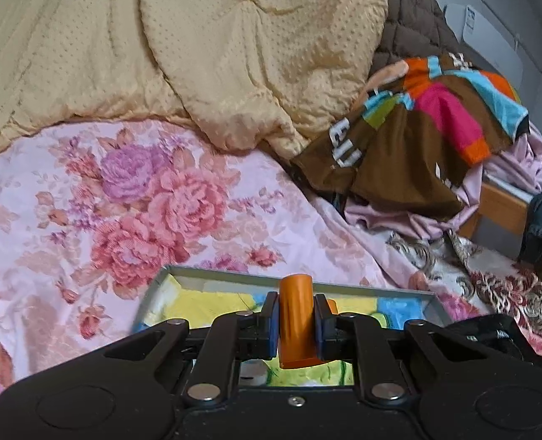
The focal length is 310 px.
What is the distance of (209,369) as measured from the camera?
68 mm

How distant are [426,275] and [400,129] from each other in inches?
10.55

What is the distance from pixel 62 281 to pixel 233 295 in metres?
0.216

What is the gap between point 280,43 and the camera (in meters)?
0.753

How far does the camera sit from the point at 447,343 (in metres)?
0.076

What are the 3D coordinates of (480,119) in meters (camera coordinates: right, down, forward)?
(0.387, -0.192, 0.470)

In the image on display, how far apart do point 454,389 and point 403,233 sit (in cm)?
48.3

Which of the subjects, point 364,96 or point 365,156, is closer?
point 365,156

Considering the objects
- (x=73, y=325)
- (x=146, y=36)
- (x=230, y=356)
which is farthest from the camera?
(x=146, y=36)

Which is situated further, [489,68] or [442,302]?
[489,68]

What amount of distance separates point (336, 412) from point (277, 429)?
12mm

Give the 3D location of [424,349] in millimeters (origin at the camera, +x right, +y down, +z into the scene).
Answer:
(41, 35, 72)

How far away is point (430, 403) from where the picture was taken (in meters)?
0.049

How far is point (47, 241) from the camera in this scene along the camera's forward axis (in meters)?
0.355

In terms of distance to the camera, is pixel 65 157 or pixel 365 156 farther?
pixel 365 156

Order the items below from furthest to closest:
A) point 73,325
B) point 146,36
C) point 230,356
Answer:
1. point 146,36
2. point 73,325
3. point 230,356

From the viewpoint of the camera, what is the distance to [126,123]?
54.5 cm

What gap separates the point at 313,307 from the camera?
13.1cm

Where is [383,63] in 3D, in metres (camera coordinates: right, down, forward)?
(0.258, -0.373, 0.637)

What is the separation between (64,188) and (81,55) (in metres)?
0.343

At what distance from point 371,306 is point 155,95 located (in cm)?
54.3

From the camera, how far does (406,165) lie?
0.496 metres

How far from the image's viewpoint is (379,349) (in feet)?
0.248
